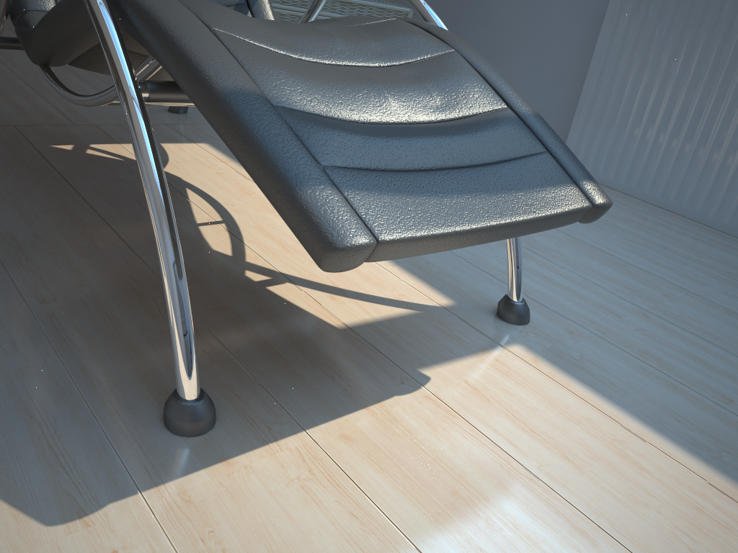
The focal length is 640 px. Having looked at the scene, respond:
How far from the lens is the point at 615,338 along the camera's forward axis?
4.61 feet

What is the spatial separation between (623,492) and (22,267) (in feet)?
3.77

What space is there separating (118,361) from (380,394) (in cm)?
43

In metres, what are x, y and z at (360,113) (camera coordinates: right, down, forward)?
(-0.01, -0.26, 1.00)

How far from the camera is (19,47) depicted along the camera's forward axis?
1.70 meters

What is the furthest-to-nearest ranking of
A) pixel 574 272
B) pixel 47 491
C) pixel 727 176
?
1. pixel 727 176
2. pixel 574 272
3. pixel 47 491

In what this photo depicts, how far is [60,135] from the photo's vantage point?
2.02 metres

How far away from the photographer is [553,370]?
1237 mm

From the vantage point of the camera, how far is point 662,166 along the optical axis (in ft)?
7.96

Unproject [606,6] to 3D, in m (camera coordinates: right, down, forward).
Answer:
(0.97, -1.11, 2.62)

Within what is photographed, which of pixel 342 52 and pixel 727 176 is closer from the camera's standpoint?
pixel 342 52

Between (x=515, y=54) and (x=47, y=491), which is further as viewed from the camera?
(x=515, y=54)

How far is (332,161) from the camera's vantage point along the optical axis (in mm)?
839

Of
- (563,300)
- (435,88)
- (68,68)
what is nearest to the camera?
(435,88)

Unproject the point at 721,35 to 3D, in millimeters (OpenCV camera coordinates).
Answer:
(1212, -830, 2201)

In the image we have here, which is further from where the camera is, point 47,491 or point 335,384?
point 335,384

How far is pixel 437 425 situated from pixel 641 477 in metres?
0.32

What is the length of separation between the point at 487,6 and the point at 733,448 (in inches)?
99.5

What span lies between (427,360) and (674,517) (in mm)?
470

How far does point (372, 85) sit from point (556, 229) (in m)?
1.13

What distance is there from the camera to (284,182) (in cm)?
77

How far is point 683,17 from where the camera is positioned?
2.29 meters

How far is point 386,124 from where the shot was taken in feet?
3.38
